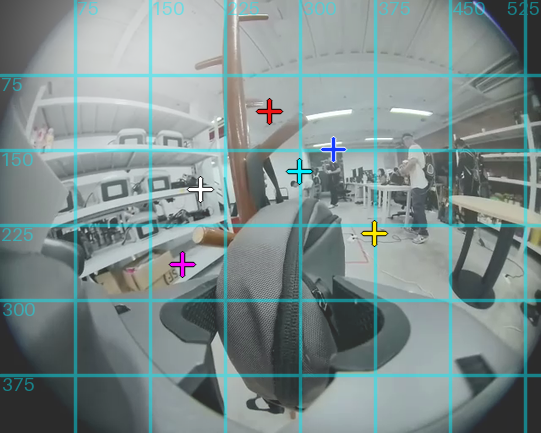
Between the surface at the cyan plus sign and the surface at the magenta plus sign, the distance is fourteen feet.
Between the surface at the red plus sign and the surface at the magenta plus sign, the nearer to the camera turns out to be the surface at the magenta plus sign.
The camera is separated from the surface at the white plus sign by four feet.
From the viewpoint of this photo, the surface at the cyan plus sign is fifteen feet away.
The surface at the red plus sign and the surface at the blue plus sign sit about eleven feet from each other.
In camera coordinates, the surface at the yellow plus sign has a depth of six feet.
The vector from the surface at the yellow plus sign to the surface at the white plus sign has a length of eight feet.
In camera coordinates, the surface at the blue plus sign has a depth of sixteen feet.
